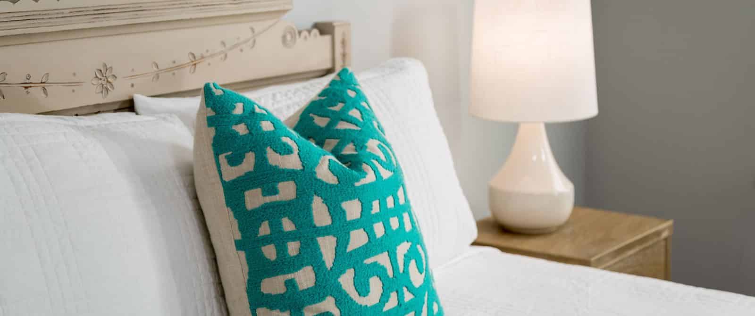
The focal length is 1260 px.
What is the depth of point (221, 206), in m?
1.89
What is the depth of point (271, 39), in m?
2.44
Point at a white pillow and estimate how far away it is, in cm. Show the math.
Position in the image: (406, 139)
Edges: (138, 97), (475, 227)
Size in the image = sqrt((475 - 138)^2 + (227 - 97)^2) = 361 px
Actual size ≈ 67.8 cm
Depth = focal length * actual size / size in the image = 1260 * 67.8 / 361 = 236.6 cm
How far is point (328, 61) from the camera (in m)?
2.60
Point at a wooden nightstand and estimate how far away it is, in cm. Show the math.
Position in the image: (593, 242)
Edges: (477, 236), (670, 246)
Size in the image = sqrt((670 - 477)^2 + (246 - 236)^2) = 193 px
Actual size ≈ 43.8 cm
Depth = focal length * actual size / size in the image = 1260 * 43.8 / 193 = 285.9 cm
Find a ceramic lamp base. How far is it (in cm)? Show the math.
Position in the image: (531, 186)
Edges: (531, 123), (532, 233)
Size in the image = sqrt((532 - 531)^2 + (233 - 123)^2) = 110 px
Actual size ≈ 24.9 cm
Depth = focal length * actual size / size in the image = 1260 * 24.9 / 110 = 285.2 cm
